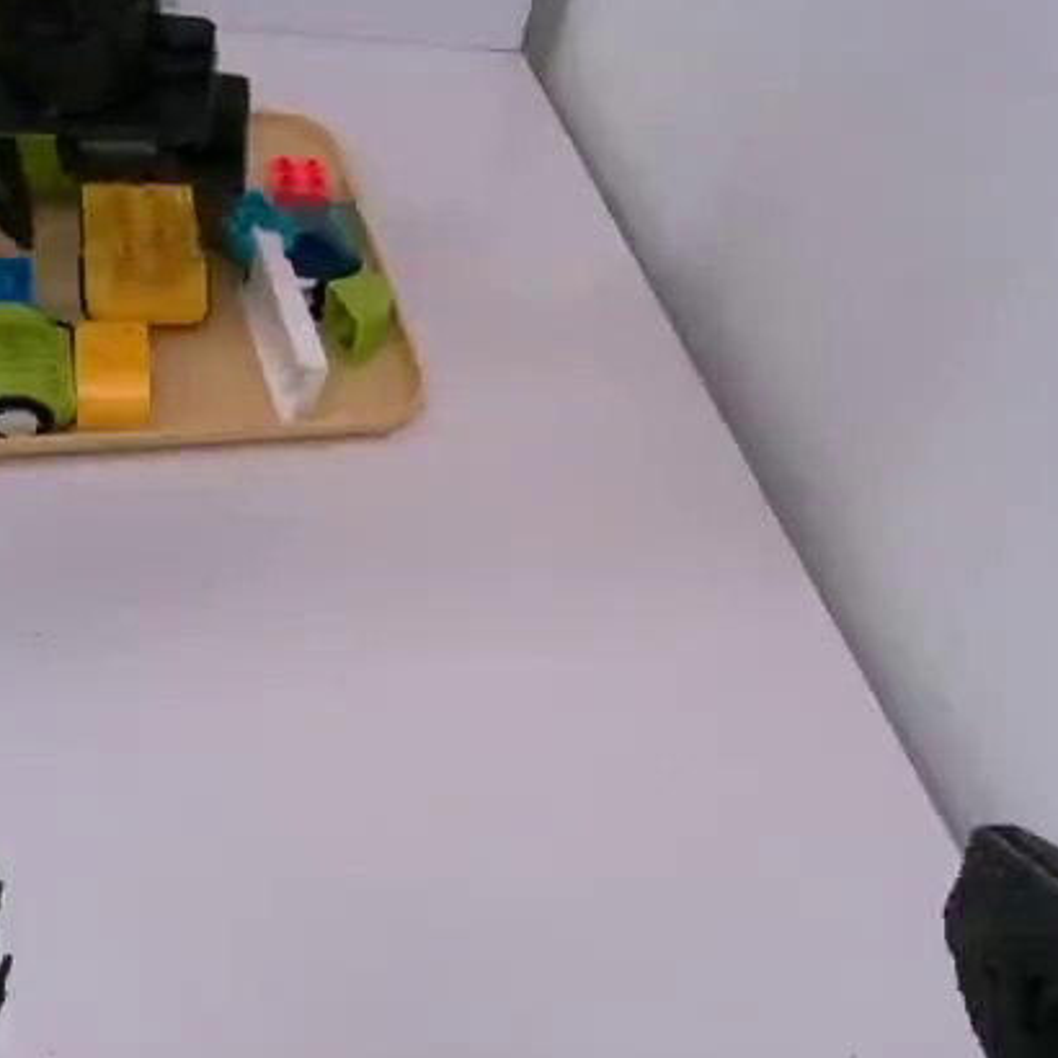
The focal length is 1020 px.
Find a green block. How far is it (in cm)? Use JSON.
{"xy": [357, 318], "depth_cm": 49.4}
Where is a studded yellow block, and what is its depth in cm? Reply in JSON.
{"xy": [145, 267], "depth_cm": 48.8}
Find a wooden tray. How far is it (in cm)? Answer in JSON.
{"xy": [207, 383], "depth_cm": 48.3}
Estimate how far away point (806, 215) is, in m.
0.521
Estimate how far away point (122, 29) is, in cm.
36.4
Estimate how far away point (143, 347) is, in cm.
46.1
